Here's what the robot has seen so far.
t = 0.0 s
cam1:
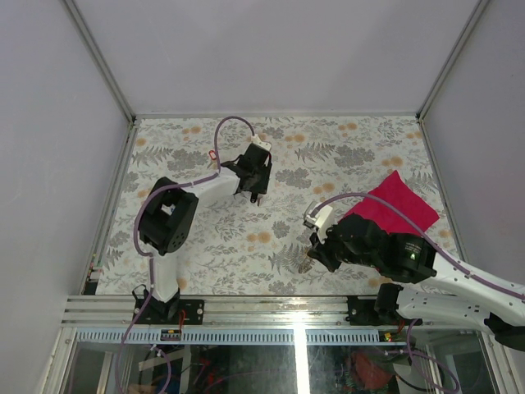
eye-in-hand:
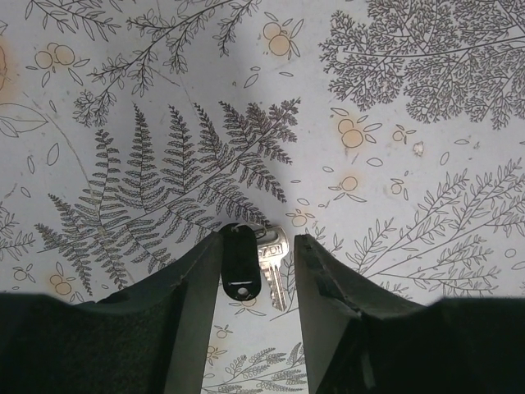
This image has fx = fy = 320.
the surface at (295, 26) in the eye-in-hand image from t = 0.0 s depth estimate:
6.1 inches
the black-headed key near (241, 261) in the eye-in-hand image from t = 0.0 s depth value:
6.8 inches
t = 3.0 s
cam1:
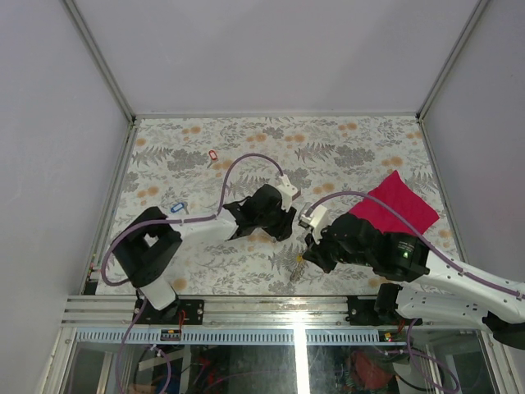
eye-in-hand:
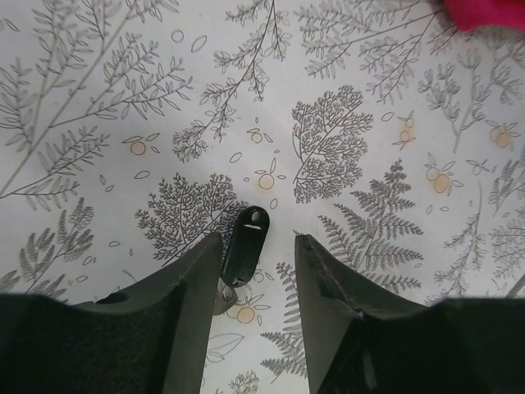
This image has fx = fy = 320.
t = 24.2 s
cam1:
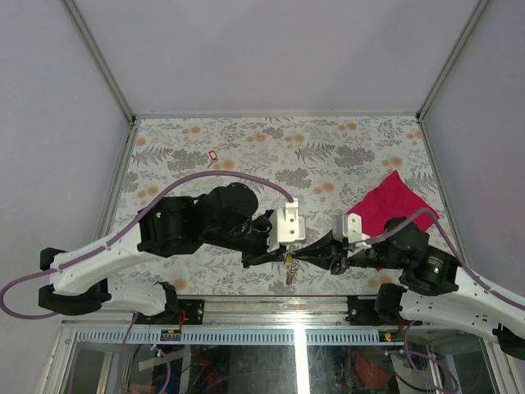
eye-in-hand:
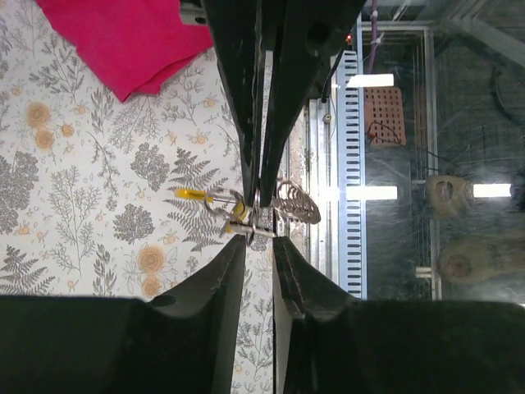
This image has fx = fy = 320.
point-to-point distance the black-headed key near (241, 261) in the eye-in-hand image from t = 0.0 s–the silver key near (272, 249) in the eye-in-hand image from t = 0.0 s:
0.8 inches
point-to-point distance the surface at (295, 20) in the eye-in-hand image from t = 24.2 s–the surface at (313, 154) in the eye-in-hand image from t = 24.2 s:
15.0 inches
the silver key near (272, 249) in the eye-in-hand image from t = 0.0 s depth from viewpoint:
7.0 inches
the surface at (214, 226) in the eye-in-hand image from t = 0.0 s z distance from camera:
6.9 inches
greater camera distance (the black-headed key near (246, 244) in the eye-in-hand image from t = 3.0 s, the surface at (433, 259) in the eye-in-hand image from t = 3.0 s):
The surface at (433, 259) in the eye-in-hand image from t = 3.0 s
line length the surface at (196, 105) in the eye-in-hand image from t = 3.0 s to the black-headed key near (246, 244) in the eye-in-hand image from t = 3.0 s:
3.2 inches
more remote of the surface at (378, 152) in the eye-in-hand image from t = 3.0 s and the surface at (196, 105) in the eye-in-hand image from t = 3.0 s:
The surface at (378, 152) in the eye-in-hand image from t = 3.0 s
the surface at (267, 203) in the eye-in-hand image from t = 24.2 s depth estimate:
5.8 inches
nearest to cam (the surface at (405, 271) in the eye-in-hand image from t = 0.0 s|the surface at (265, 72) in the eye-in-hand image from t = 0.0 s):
The surface at (265, 72) in the eye-in-hand image from t = 0.0 s
